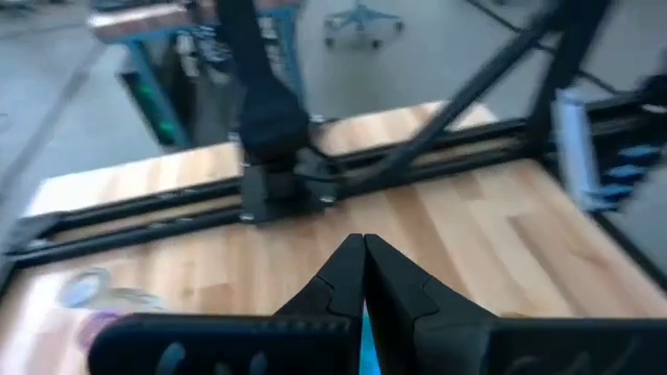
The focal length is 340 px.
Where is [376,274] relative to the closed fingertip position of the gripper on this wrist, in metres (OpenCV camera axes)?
(0.000, 0.002, -0.027)

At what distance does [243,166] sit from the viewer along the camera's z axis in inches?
19.91

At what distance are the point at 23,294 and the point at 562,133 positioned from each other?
2.327 ft

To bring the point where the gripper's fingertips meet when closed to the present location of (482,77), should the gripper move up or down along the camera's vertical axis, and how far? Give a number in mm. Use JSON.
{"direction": "up", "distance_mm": 148}

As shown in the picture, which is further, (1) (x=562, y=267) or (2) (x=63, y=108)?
(2) (x=63, y=108)

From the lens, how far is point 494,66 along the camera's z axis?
0.375m

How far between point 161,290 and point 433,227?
34.0cm

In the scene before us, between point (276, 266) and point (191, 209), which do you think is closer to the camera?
point (276, 266)

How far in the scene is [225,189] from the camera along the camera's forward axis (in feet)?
1.601

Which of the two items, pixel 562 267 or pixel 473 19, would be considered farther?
pixel 473 19

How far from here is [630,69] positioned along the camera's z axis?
2220 mm

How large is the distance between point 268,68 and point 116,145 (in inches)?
90.80

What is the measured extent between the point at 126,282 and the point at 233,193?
17.4 cm

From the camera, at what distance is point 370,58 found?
2.570 meters

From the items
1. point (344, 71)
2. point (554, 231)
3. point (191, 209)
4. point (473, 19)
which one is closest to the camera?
point (554, 231)

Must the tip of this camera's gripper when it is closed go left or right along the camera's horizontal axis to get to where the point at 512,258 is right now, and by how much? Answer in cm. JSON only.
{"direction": "right", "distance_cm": 19.2}

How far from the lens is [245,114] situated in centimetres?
35.0

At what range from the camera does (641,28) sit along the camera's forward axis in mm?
2588

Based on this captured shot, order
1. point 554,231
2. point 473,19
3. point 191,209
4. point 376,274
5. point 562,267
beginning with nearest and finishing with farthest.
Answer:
point 376,274 → point 562,267 → point 554,231 → point 191,209 → point 473,19

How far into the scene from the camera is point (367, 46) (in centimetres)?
273.2

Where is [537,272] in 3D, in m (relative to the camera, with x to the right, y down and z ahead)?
(0.222, 0.091, 0.369)

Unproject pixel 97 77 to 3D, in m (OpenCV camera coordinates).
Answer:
(-2.083, -0.985, 2.920)

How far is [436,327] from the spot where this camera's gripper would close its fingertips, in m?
0.058

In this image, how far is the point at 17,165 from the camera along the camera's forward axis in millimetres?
2139

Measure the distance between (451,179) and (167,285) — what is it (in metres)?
0.396

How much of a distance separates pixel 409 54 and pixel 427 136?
2391 mm

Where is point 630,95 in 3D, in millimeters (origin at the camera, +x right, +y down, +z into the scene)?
(465, -150, 527)
